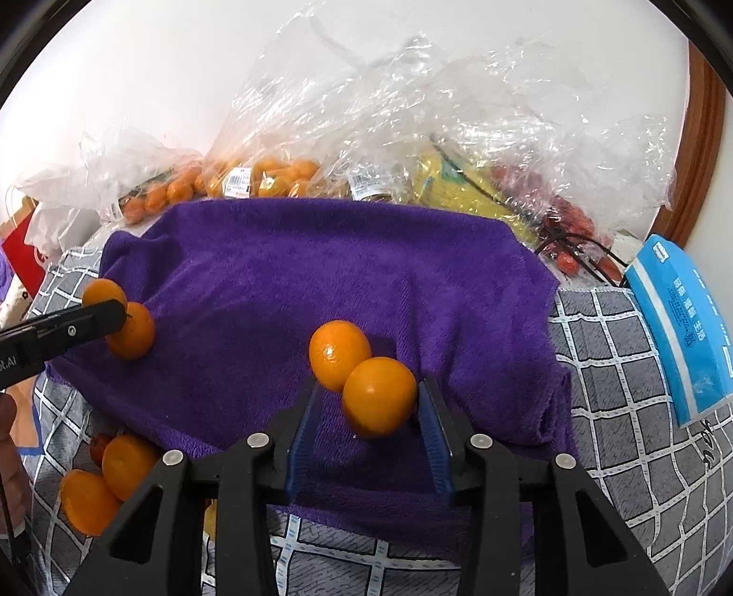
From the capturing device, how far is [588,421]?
12.6cm

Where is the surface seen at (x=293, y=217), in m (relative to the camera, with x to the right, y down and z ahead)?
(-0.063, -0.071, 0.241)

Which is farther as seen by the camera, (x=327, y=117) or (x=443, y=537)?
(x=327, y=117)

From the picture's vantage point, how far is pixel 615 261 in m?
0.218

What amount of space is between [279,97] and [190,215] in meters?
0.167

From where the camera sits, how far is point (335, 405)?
143 millimetres

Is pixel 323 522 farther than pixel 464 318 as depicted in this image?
No

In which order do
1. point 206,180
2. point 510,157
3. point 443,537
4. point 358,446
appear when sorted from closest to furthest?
point 443,537, point 358,446, point 510,157, point 206,180

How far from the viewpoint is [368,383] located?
0.366 feet

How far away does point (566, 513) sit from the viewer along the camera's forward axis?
4.2cm

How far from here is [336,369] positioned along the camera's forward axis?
13.4 centimetres

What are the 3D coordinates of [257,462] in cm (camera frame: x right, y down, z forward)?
(-3.0, 4.5, 6.7)

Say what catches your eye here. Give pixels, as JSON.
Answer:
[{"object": "checked cloth", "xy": [614, 444]}]

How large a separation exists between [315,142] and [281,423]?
30.4cm

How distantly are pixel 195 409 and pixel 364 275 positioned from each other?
14.7 cm

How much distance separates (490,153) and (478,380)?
20.0cm

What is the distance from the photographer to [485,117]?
0.692ft

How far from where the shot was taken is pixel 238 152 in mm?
307
